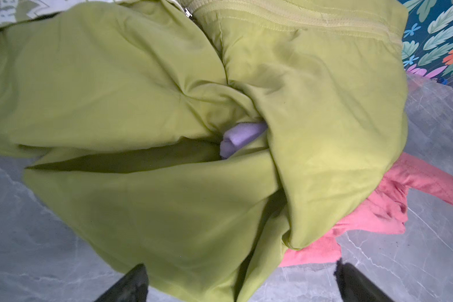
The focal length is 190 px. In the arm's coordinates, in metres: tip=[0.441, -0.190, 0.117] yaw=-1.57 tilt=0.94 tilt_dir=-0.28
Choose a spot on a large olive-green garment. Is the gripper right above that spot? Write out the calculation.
Large olive-green garment: pixel (159, 109)
Where the gripper would land: (222, 272)
Error right in the image: about -0.054 m
Error up in the image: about 0.097 m
Image right, in the arm's axes = (cos(yaw), sin(yaw)) = (cos(-1.57), sin(-1.57)) = (0.001, -1.000)
Image up, in the arm's axes = (-sin(yaw), cos(yaw)) = (1.000, 0.001)
Move = error right * image right + error up * image up = -0.054 * (0.001, -1.000) + 0.097 * (1.000, 0.001) = (0.097, 0.054) m
Target = tip + move = (0.441, -0.190) + (0.097, 0.054) = (0.538, -0.136) m
Length of the move = sqrt(0.097^2 + 0.054^2) = 0.111 m
Lined up (within 0.02 m)? 0.111 >= 0.02, so no
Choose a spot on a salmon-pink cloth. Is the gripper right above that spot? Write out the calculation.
Salmon-pink cloth: pixel (385, 211)
Where the gripper would land: (222, 272)
Error right in the image: about 0.202 m
Error up in the image: about 0.054 m
Image right, in the arm's axes = (cos(yaw), sin(yaw)) = (cos(-1.57), sin(-1.57)) = (0.001, -1.000)
Image up, in the arm's axes = (-sin(yaw), cos(yaw)) = (1.000, 0.001)
Move = error right * image right + error up * image up = 0.202 * (0.001, -1.000) + 0.054 * (1.000, 0.001) = (0.054, -0.202) m
Target = tip + move = (0.441, -0.190) + (0.054, -0.202) = (0.495, -0.392) m
Length of the move = sqrt(0.054^2 + (-0.202)^2) = 0.209 m
Lined up (within 0.02 m)? 0.209 >= 0.02, so no
